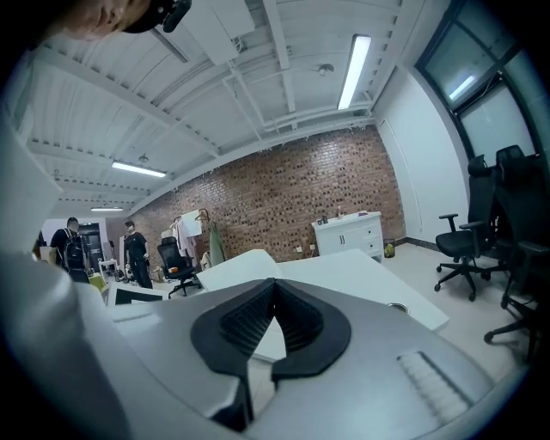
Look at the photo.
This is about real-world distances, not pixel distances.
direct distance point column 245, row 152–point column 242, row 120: 2 ft
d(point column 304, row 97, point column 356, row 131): 4 ft
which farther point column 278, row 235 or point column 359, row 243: point column 278, row 235
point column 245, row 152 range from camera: 8 ft
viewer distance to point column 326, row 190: 7 ft
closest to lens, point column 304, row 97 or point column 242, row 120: point column 304, row 97
